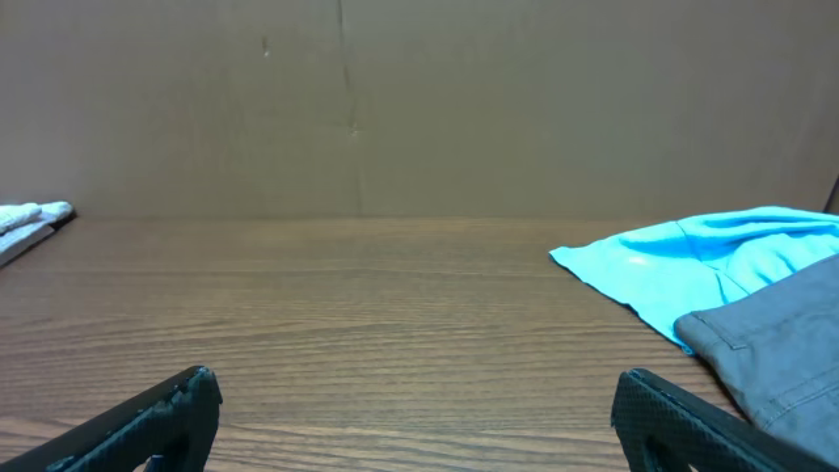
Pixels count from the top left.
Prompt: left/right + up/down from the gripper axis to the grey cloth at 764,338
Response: The sideways and vertical offset from the gripper's axis to the grey cloth at 764,338 is 26.7 centimetres right and 13.6 centimetres down.

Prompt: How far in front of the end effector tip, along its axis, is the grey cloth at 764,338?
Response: The approach depth from the fingertips to the grey cloth at 764,338 is about 19.1 centimetres.

